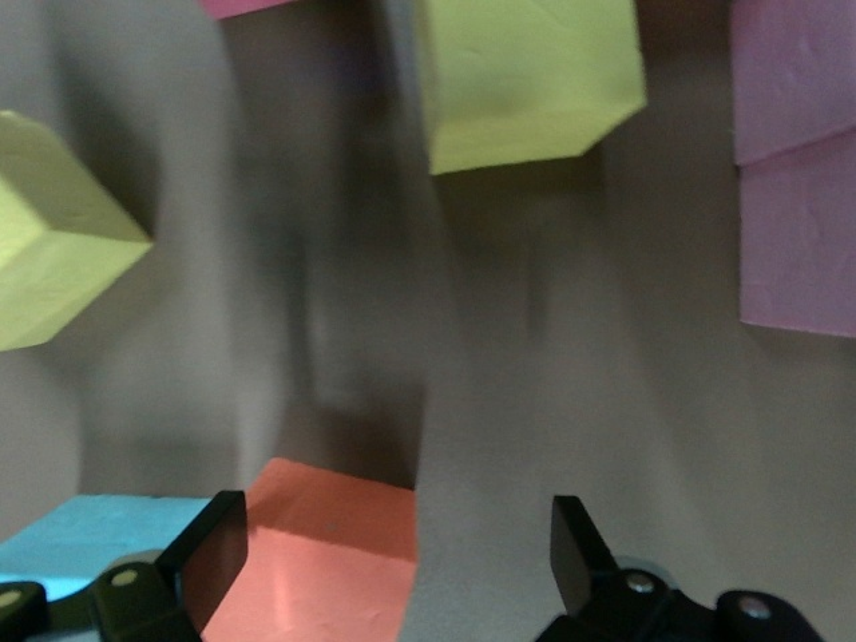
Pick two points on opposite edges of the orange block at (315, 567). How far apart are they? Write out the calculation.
Real span ~ 4.9 cm
Endpoints: (249, 551), (409, 591)
Span in the image = sqrt((409 - 249)**2 + (591 - 551)**2) = 165 px
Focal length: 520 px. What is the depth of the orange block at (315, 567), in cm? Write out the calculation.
Depth = focal length * real span / span in the image = 520 * 4.9 / 165 = 15.4 cm
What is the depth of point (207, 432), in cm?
20.8
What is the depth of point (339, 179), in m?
0.20
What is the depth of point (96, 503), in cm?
20.0
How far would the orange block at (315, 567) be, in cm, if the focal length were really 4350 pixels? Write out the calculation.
Depth = focal length * real span / span in the image = 4350 * 4.9 / 165 = 129.2 cm
